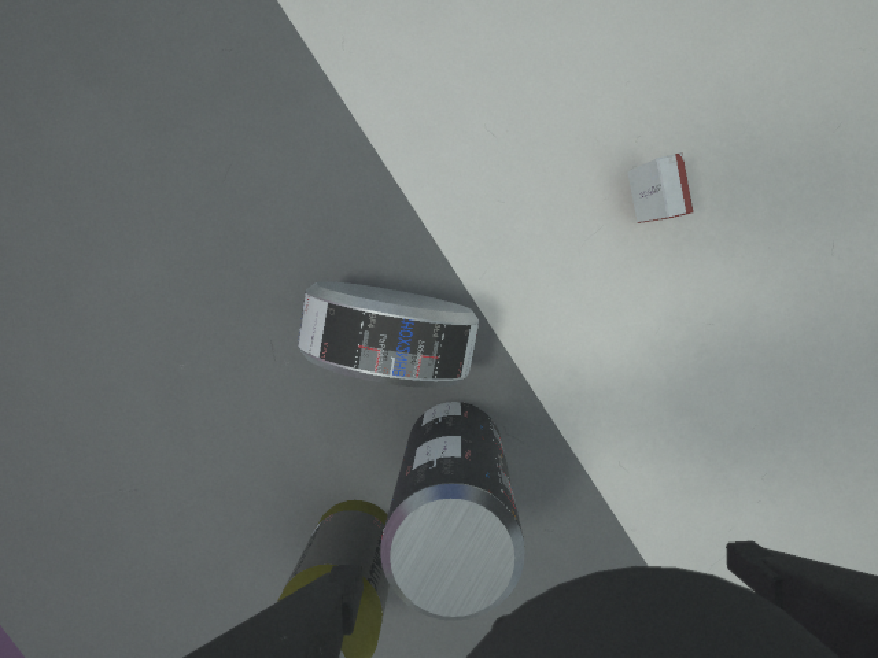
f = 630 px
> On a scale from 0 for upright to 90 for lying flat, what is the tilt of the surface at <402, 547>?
90°
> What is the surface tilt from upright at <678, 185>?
90°
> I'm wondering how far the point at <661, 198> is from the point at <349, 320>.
6.1 inches
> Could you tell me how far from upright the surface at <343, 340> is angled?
69°
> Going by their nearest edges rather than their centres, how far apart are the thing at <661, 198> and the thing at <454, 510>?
5.2 inches
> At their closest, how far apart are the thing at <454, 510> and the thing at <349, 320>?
0.8 inches
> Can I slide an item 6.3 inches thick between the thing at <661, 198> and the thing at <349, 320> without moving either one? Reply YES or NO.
NO
